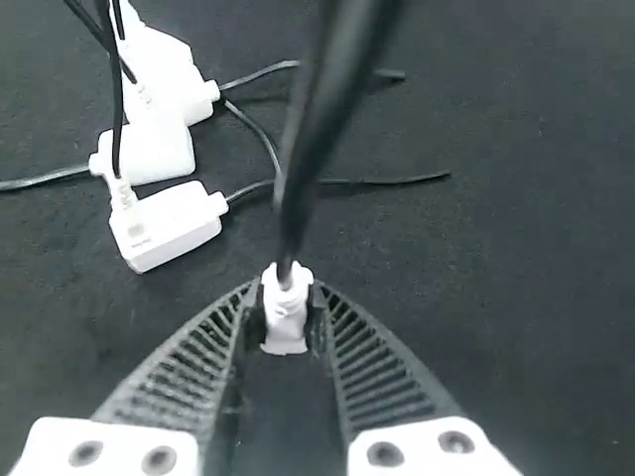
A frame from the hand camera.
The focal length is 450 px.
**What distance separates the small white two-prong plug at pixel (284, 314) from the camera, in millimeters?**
Approximately 121 millimeters

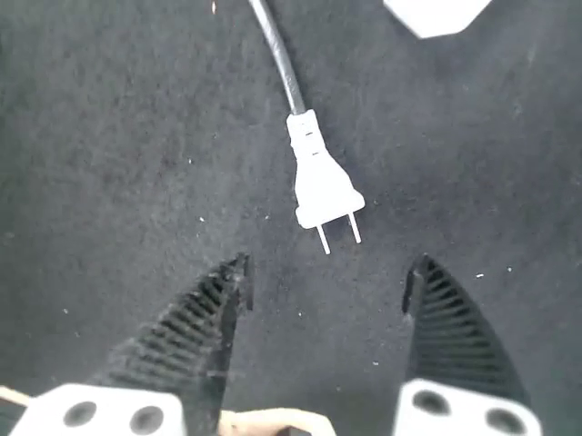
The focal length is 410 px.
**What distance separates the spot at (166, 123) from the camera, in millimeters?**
Approximately 149 millimeters

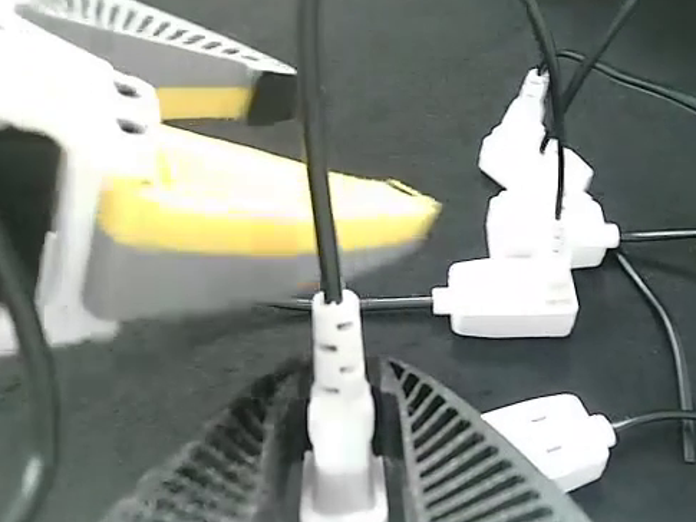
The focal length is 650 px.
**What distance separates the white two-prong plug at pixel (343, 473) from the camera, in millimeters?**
Approximately 113 millimeters

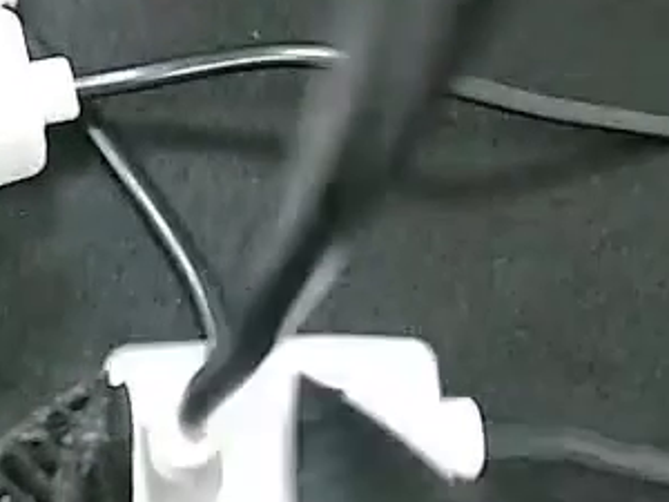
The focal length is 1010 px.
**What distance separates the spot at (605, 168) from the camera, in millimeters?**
Approximately 206 millimeters

